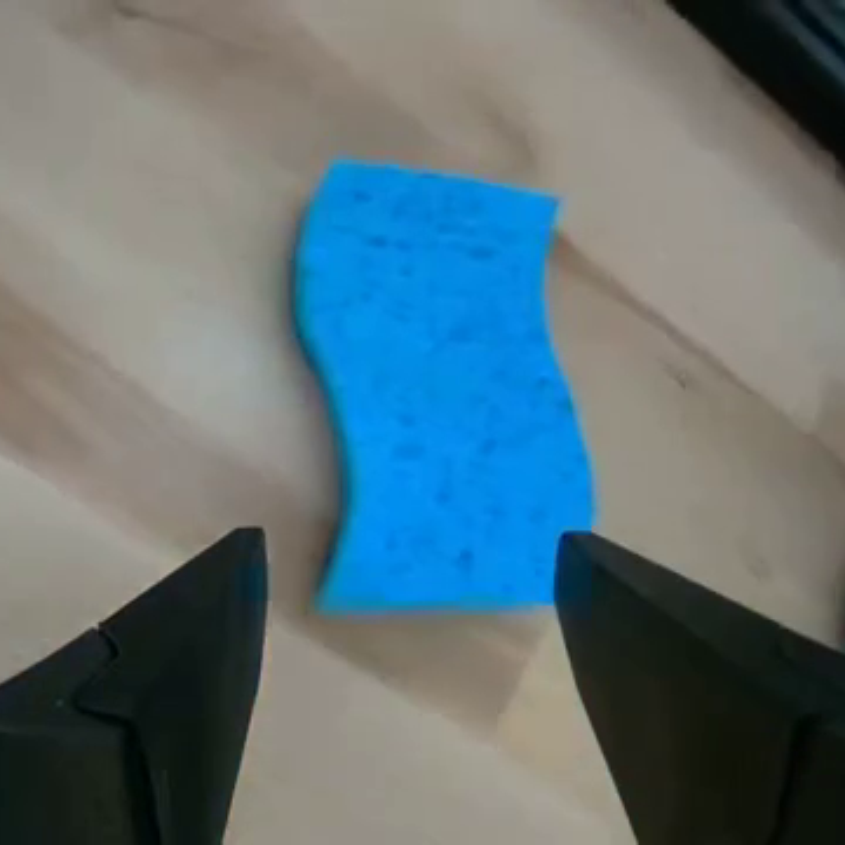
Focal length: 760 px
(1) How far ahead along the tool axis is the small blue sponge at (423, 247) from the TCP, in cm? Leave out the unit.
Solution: 9.2
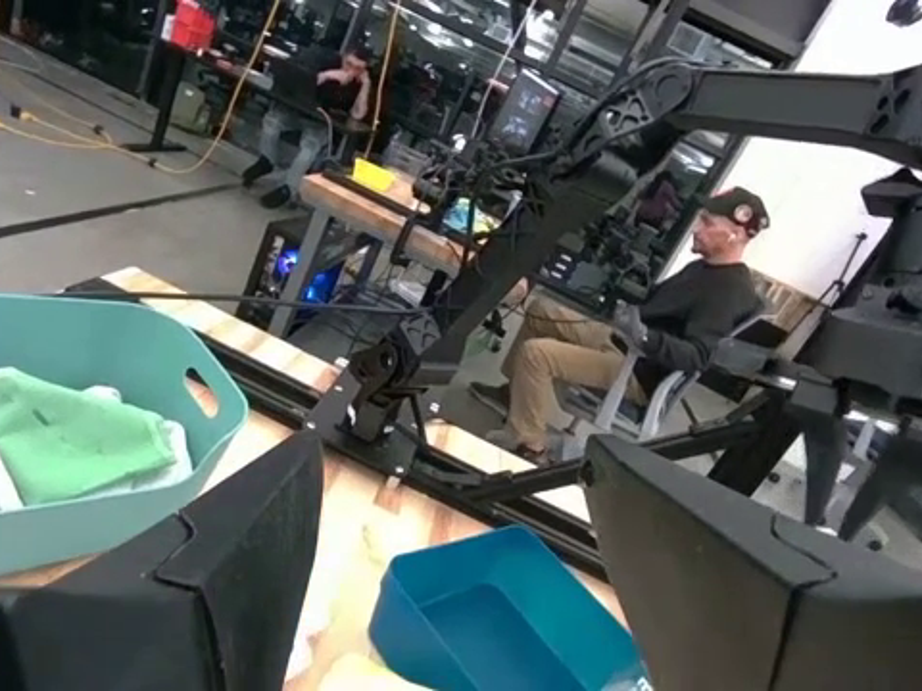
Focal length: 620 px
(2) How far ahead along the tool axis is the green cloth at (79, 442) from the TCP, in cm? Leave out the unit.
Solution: 29.3
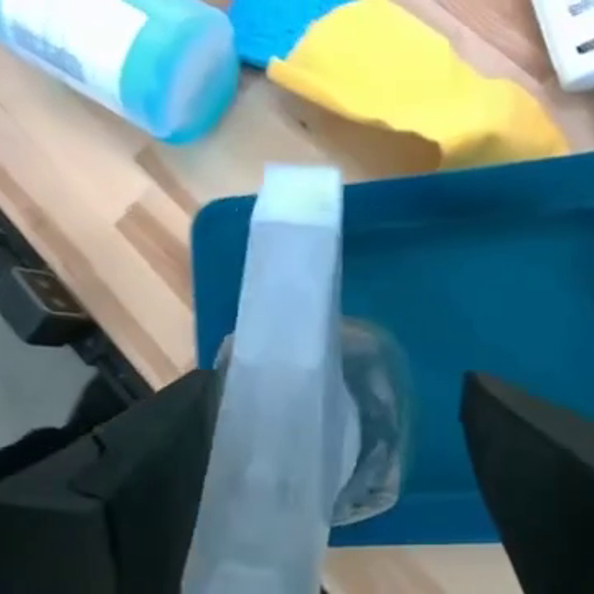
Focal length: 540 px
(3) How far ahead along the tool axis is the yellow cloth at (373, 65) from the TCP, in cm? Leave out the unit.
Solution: 27.4
